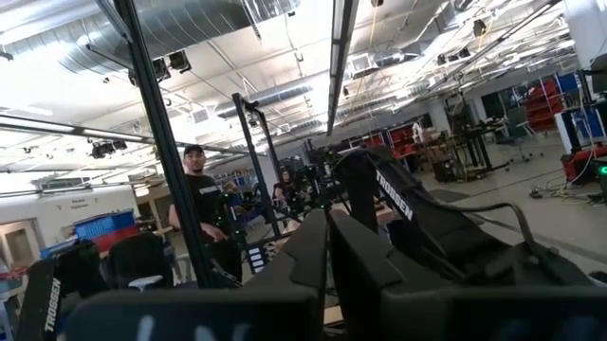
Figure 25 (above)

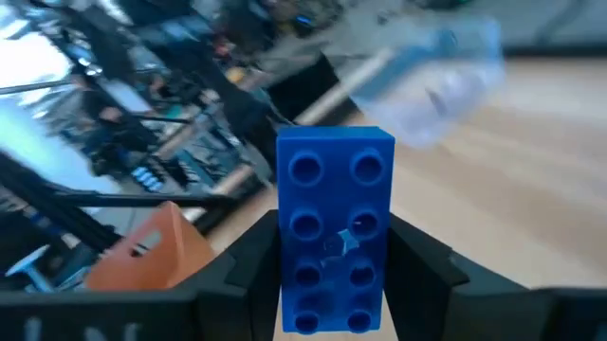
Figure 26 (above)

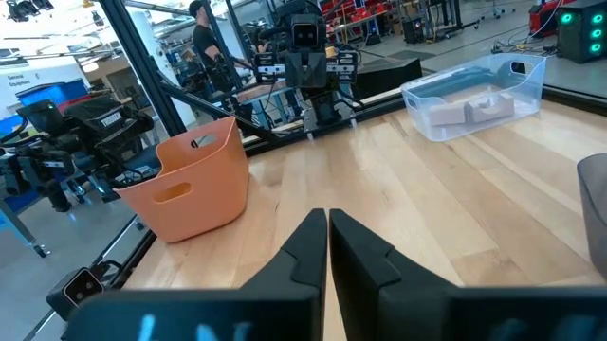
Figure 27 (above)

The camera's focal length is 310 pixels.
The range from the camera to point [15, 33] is 382cm.
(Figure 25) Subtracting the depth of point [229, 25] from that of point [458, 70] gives 280cm.
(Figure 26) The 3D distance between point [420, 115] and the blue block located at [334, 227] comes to 39cm.
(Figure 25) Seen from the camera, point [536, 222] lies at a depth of 313cm.
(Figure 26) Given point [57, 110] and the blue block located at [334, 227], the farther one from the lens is point [57, 110].
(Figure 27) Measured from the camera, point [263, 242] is 41cm away.
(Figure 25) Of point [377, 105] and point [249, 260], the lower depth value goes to point [249, 260].
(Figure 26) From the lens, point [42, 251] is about 201cm away.
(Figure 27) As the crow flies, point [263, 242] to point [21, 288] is 303cm.
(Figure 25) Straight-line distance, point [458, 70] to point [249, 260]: 513cm.
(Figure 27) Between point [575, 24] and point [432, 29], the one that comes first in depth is point [575, 24].
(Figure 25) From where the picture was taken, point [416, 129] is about 550cm away.
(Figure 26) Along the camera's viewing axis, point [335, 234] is 9cm out.
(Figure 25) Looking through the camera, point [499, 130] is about 546cm away.
